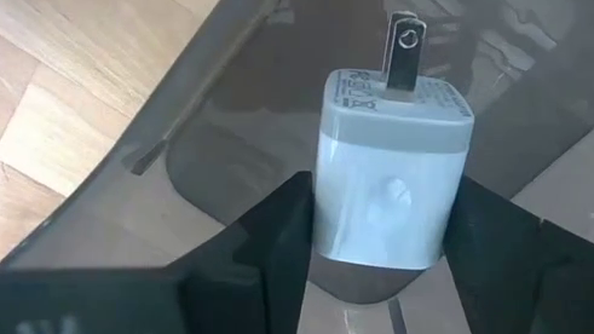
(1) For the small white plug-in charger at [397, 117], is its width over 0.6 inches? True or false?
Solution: True.
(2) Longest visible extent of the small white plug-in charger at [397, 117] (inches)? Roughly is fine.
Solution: Roughly 2 inches.
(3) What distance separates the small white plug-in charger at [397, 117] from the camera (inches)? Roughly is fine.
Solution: It's about 3 inches away.
